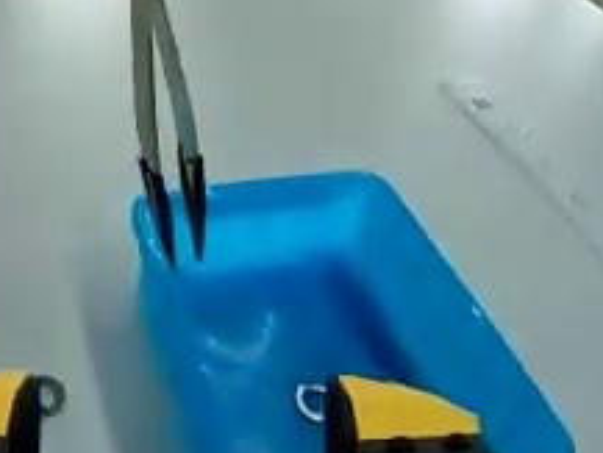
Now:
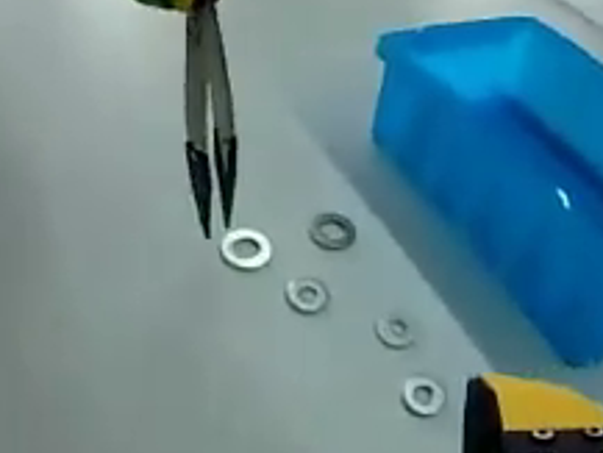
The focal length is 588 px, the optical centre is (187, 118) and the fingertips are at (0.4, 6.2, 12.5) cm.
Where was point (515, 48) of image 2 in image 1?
[348, 209]
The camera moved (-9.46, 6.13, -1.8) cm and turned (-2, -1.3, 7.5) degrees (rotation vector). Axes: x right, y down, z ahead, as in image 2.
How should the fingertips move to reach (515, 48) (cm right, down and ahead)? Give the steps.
Match in image 1: (348, 209)
Lens distortion: too large to triangulate
Depth by eye ≈ 29.1 cm
Right of the camera ≈ 18.4 cm
Down from the camera ≈ -3.9 cm
Offset = (right, down, depth) − fingertips = (18.4, -3.9, 29.1) − (0.4, 6.2, 12.5) = (18.0, -10.1, 16.6) cm
Between the fingers? no
